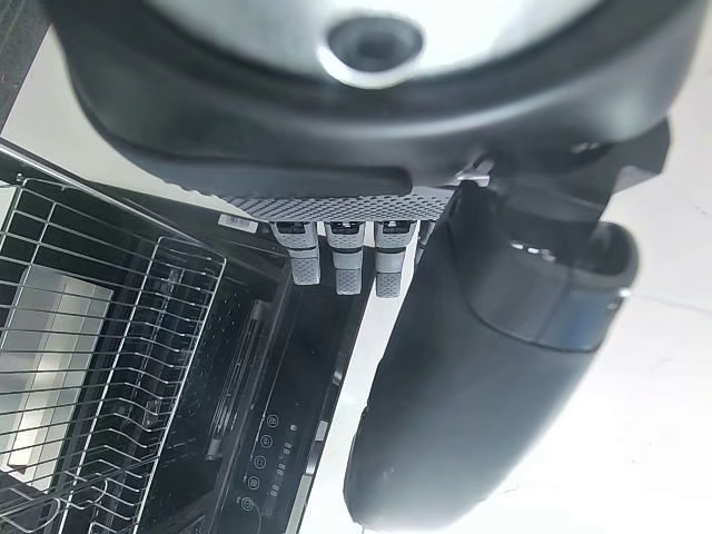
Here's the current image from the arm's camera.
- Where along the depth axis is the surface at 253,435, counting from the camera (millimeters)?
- 404mm
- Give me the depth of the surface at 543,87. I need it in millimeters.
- 48mm
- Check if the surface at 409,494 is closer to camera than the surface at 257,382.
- Yep
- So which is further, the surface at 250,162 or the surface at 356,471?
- The surface at 356,471
